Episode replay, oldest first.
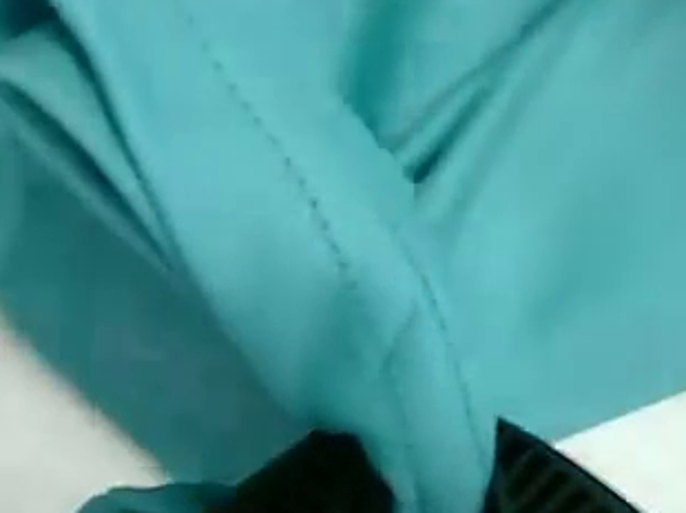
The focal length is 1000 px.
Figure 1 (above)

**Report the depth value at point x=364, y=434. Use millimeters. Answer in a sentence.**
The range from the camera to point x=364, y=434 is 121 millimeters.

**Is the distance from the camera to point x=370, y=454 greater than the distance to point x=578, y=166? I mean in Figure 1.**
nope

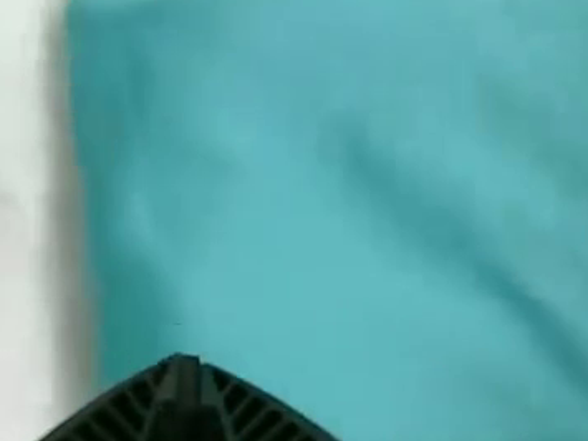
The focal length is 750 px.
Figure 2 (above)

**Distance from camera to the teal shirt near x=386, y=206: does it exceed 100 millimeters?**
yep

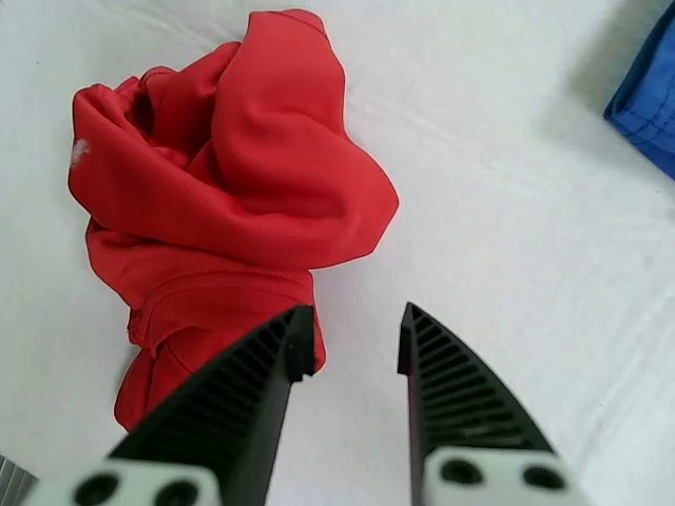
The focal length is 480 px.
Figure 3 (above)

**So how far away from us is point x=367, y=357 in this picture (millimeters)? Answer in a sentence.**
Point x=367, y=357 lies at roughly 254 millimeters from the camera.

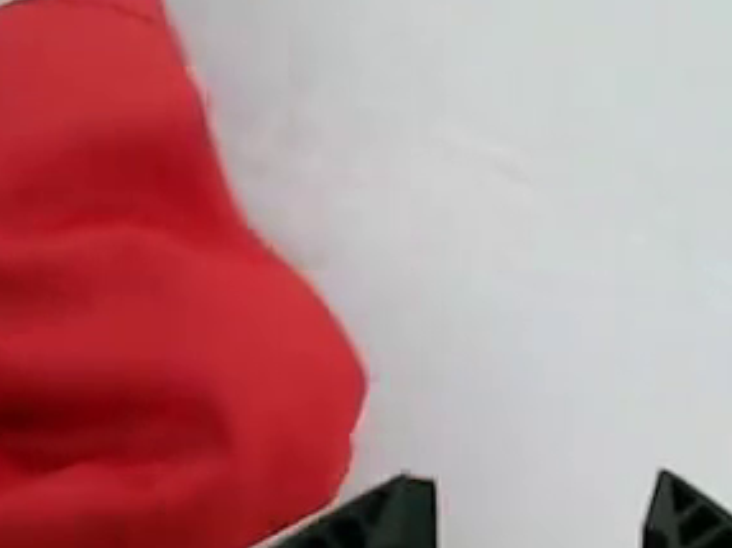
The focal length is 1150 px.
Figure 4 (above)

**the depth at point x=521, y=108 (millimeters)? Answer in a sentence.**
From where the picture was taken, point x=521, y=108 is about 248 millimeters away.

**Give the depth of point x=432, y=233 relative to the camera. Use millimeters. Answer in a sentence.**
The distance between the lens and point x=432, y=233 is 254 millimeters.

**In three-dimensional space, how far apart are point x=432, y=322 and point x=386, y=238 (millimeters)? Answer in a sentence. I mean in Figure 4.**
The Euclidean distance from point x=432, y=322 to point x=386, y=238 measures 21 millimeters.

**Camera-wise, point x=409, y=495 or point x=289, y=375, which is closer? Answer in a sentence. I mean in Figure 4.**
In the comparison between point x=409, y=495 and point x=289, y=375, the closer to the camera is point x=409, y=495.

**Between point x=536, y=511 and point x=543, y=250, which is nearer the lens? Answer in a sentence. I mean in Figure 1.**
From the camera's viewpoint, the closer of point x=543, y=250 and point x=536, y=511 is point x=536, y=511.

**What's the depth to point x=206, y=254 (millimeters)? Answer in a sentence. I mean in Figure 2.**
The z-distance from the camera to point x=206, y=254 is 208 millimeters.

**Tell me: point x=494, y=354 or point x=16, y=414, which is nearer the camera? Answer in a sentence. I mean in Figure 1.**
Of point x=494, y=354 and point x=16, y=414, the camera is closer to point x=494, y=354.

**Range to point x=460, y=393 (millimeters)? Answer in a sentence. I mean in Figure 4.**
The z-distance from the camera to point x=460, y=393 is 253 millimeters.

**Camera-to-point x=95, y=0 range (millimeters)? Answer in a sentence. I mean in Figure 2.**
The distance from the camera to point x=95, y=0 is 211 millimeters.

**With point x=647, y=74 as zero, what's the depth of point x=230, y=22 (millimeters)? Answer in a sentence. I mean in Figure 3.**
From the viewpoint, point x=230, y=22 is farther than point x=647, y=74 by approximately 42 millimeters.

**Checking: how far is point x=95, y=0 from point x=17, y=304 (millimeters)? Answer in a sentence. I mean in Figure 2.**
The 3D distance between point x=95, y=0 and point x=17, y=304 comes to 87 millimeters.

